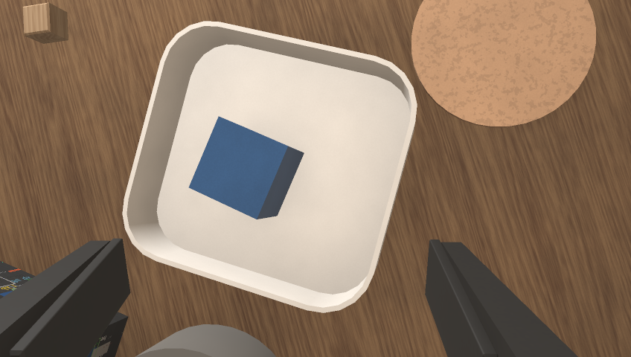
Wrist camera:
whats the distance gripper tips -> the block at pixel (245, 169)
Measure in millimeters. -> 154 millimeters.
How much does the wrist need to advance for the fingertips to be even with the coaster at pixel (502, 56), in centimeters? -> 18.8 centimeters.
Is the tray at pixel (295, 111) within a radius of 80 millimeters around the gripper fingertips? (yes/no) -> No.
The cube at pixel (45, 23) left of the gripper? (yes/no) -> Yes.
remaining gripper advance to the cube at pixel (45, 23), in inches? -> 9.0 inches.
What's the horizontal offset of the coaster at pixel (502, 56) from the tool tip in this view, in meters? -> 0.111 meters to the right.
